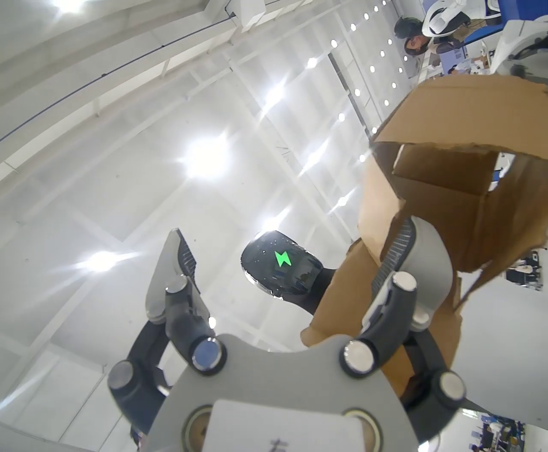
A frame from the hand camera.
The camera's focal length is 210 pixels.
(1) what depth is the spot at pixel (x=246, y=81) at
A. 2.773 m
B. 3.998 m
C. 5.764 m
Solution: B. 3.998 m
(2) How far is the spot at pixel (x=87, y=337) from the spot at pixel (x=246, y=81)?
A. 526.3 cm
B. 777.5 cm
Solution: A. 526.3 cm
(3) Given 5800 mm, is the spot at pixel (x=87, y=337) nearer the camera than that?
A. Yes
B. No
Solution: A. Yes
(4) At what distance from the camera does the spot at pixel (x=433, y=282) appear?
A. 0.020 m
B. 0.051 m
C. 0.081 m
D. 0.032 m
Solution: C. 0.081 m
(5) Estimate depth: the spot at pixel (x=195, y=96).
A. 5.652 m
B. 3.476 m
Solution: B. 3.476 m
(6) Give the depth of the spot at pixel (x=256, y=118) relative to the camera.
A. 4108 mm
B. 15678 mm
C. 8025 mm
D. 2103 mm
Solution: A. 4108 mm
